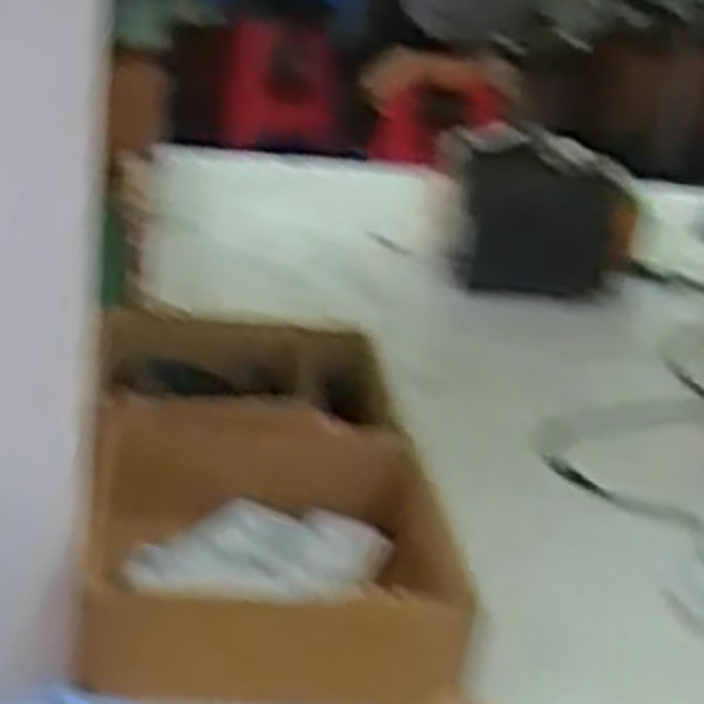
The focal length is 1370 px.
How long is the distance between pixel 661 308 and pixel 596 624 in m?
0.553

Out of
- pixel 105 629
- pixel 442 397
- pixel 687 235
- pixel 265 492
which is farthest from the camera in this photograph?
pixel 687 235

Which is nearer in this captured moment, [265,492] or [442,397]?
[265,492]

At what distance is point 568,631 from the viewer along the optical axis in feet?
2.663

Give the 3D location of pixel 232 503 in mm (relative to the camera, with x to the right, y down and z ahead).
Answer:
(-73, 93, 842)

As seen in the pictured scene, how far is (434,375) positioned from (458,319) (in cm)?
13.2

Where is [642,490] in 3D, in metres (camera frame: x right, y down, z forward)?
(0.201, 0.096, 0.987)

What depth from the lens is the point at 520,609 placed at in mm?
826

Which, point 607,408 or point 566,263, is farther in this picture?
point 566,263

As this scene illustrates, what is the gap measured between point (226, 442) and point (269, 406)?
36 millimetres

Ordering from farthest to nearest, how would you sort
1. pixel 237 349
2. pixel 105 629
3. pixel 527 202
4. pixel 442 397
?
pixel 527 202 > pixel 442 397 > pixel 237 349 > pixel 105 629

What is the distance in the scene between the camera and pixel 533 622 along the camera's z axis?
2.648 feet

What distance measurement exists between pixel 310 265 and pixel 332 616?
65.7 cm

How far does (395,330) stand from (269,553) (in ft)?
1.300

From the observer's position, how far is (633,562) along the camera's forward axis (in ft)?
2.931

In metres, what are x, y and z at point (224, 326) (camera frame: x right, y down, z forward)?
(-0.093, -0.019, 0.988)

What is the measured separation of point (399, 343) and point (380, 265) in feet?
0.613

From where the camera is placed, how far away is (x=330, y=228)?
142.2 cm

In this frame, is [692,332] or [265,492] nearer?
[265,492]

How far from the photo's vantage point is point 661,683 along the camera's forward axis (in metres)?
0.781

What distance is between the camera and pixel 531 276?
1.314 m

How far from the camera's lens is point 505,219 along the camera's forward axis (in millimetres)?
1292

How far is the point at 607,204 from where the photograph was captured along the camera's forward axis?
1.281 m
